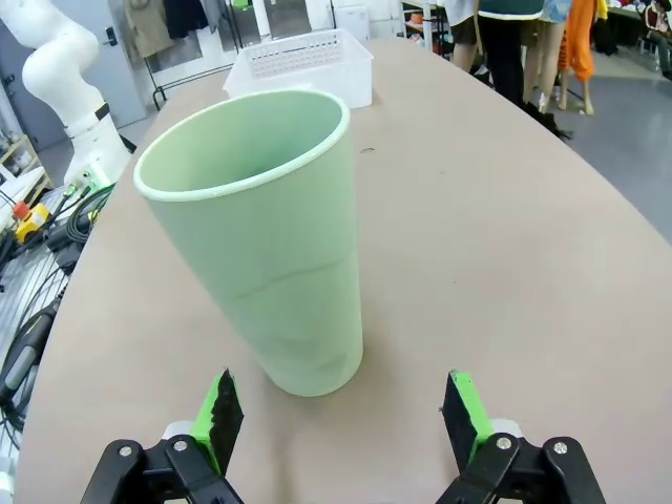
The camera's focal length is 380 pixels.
depth of the cup seen at (263, 257) = 0.129 metres
depth reading for the spot at (446, 169) = 0.377 metres
true distance the spot at (85, 86) to the cup seen at (263, 257) = 0.815 metres
shallower of the spot at (81, 432) and the spot at (213, 43) = The spot at (81, 432)
camera depth of the spot at (517, 231) = 0.299 metres
